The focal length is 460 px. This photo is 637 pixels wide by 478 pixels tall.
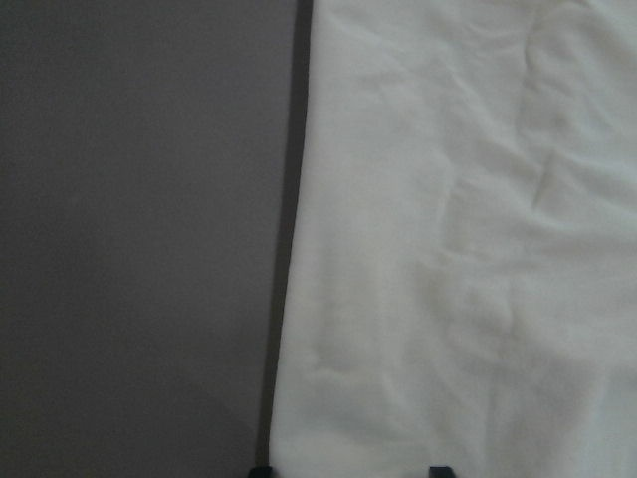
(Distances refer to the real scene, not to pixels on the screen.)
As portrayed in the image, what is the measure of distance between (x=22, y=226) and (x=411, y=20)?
15.3 centimetres

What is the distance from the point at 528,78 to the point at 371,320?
115 millimetres

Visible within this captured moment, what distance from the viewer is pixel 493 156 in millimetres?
178

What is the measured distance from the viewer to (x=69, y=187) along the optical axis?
146 millimetres

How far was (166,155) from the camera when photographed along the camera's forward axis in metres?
0.154

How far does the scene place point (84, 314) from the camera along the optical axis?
0.145 metres

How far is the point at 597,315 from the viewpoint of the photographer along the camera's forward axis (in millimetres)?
184

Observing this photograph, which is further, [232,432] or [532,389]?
[532,389]

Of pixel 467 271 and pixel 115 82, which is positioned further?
pixel 467 271

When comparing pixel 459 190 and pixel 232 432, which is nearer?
pixel 232 432

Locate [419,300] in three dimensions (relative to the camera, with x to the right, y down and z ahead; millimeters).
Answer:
(37, 21, 169)

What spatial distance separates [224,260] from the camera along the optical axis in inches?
6.14

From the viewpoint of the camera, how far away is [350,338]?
6.33 inches

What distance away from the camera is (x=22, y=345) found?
0.459ft

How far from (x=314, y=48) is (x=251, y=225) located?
0.068 m

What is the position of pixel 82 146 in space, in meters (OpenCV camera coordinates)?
(-0.076, -0.030, 0.148)

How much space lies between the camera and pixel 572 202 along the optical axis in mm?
186

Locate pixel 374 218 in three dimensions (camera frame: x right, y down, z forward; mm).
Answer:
(20, -8, 168)

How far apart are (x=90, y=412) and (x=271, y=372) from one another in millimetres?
57

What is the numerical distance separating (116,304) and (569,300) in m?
0.167

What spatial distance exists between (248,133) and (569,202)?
0.424 ft
